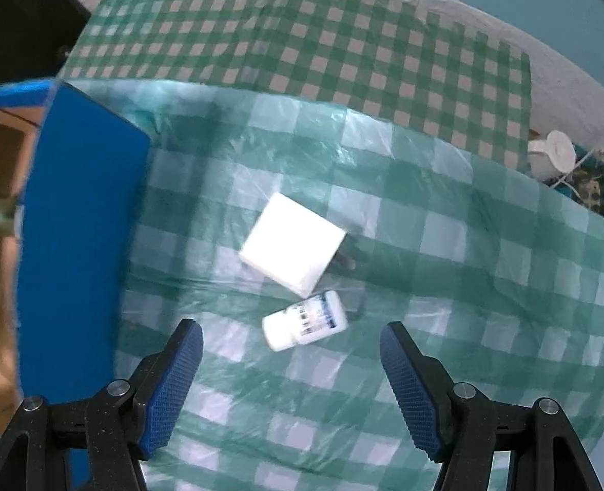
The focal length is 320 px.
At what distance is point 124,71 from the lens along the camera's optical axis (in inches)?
22.50

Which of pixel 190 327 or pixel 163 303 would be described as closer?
pixel 190 327

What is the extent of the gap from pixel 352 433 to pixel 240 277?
0.146m

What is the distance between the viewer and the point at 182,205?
21.6cm

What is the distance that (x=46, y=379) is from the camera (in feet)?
0.437

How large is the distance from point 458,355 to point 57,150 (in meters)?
0.287

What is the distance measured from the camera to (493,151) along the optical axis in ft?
1.696

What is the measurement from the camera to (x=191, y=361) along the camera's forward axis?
3.98 inches

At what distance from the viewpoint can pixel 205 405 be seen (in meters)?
0.215

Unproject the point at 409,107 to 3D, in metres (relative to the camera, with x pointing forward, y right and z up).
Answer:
(0.537, 0.206, 0.261)

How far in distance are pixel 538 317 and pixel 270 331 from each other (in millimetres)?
212

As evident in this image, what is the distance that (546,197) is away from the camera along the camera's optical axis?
199 millimetres

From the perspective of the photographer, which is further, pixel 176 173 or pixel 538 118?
pixel 538 118

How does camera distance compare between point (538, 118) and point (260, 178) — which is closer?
point (260, 178)

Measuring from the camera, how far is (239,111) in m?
0.213

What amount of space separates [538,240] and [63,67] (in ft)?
3.334

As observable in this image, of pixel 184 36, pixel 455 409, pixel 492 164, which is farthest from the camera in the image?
pixel 184 36

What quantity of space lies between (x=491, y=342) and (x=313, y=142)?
0.200 m

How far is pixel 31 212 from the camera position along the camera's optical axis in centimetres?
11.4

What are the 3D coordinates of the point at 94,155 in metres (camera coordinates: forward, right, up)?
(0.154, -0.123, 0.054)

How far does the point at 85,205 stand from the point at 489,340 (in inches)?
11.55

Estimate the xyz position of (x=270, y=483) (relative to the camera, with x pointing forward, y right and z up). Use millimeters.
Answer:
(211, -25, -201)

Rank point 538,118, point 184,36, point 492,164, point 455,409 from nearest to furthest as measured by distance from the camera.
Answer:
point 455,409 < point 492,164 < point 184,36 < point 538,118
